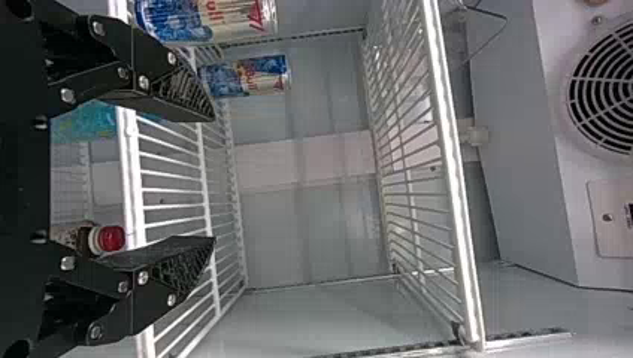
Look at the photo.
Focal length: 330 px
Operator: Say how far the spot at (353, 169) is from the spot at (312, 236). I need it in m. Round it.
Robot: 0.15 m
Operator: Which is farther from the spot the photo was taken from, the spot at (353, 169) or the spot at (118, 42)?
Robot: the spot at (353, 169)
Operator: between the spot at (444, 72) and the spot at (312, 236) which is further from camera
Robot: the spot at (312, 236)
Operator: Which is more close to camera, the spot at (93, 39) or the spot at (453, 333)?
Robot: the spot at (93, 39)
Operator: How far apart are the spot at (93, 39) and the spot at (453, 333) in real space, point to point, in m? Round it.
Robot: 0.38 m
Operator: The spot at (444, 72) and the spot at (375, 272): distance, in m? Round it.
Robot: 0.43 m
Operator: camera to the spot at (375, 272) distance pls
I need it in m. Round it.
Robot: 0.62 m
